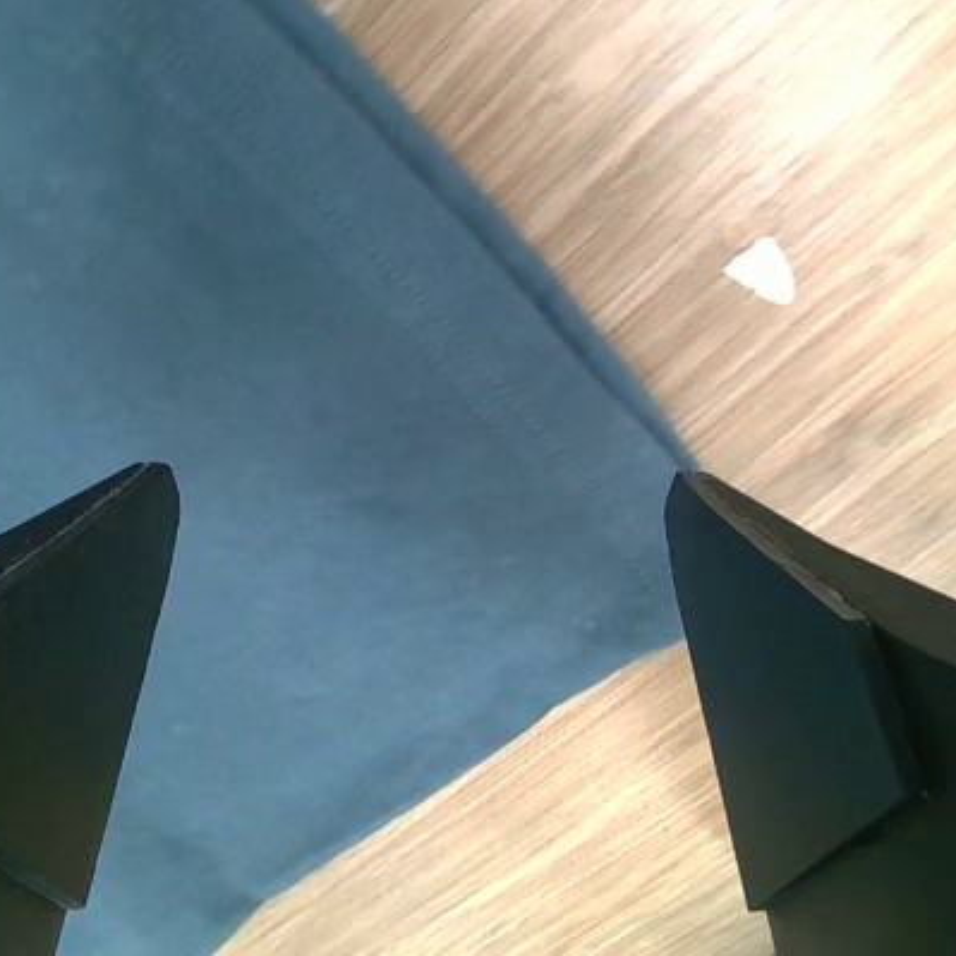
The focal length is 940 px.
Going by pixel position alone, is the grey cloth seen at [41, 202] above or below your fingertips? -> above
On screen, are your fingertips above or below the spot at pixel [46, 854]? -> above
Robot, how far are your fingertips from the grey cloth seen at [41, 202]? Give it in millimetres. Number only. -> 86
